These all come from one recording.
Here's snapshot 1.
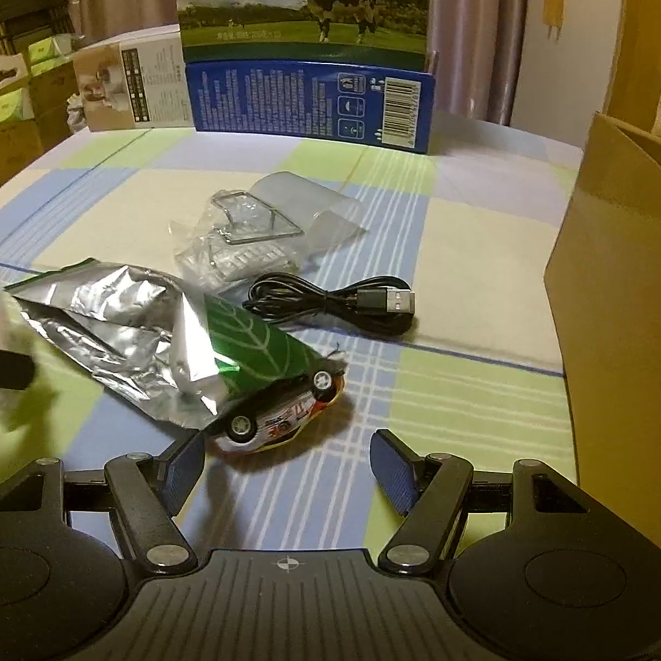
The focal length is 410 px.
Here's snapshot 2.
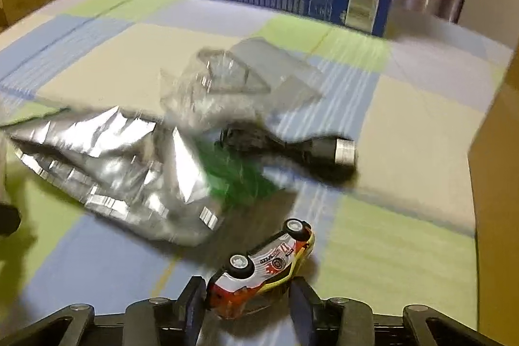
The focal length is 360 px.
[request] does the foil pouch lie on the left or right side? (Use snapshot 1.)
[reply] left
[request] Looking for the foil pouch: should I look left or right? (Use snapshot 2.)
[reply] left
